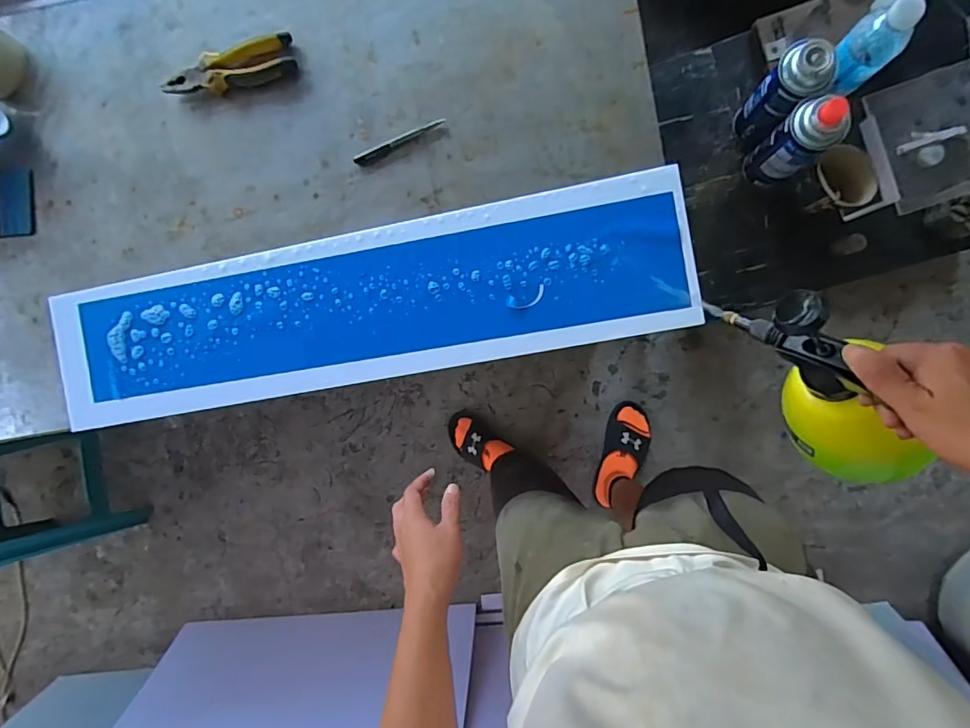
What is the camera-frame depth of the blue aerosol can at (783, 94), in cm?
68.7
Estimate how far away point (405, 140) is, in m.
0.664
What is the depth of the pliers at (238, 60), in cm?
68.9
